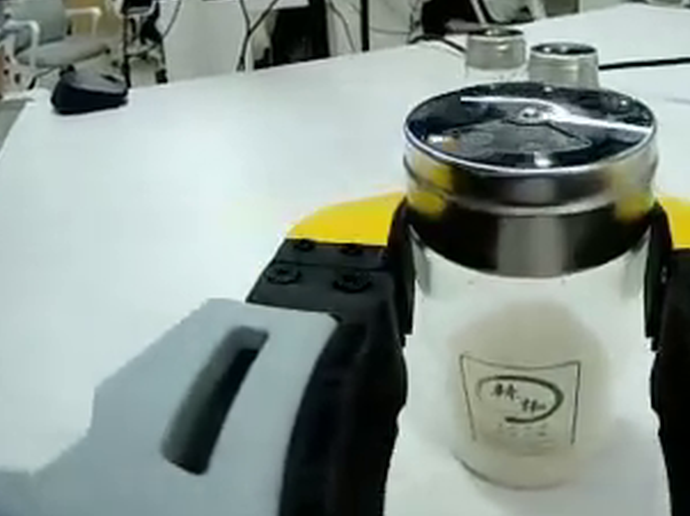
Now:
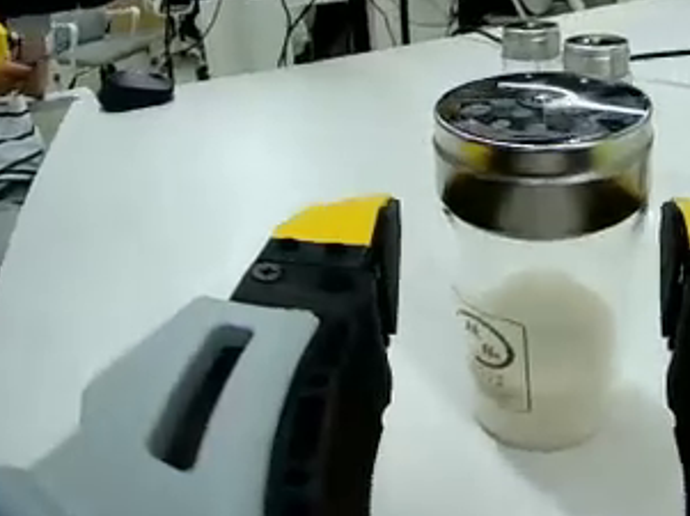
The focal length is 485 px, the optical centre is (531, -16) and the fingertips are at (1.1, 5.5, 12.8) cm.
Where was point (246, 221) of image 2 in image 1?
[203, 236]
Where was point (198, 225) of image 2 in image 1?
[157, 239]
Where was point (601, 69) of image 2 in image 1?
[569, 78]
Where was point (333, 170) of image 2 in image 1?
[296, 180]
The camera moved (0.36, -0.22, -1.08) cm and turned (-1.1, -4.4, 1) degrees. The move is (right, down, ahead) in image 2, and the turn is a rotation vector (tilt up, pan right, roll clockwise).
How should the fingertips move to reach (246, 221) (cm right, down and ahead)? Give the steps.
In image 1: (203, 236)
Lens distortion: too large to triangulate
Estimated depth: about 22.9 cm
Right of the camera: about -17.1 cm
Down from the camera: about 14.2 cm
From the fingertips = (right, down, depth) - fingertips = (-17.1, 14.2, 22.9) - (1.1, 5.5, 12.8) = (-18.2, 8.7, 10.1) cm
Between the fingers? no
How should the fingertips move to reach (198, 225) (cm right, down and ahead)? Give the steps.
In image 1: (157, 239)
Lens distortion: too large to triangulate
Estimated depth: about 21.4 cm
Right of the camera: about -20.1 cm
Down from the camera: about 14.6 cm
From the fingertips = (right, down, depth) - fingertips = (-20.1, 14.6, 21.4) - (1.1, 5.5, 12.8) = (-21.2, 9.1, 8.6) cm
Between the fingers? no
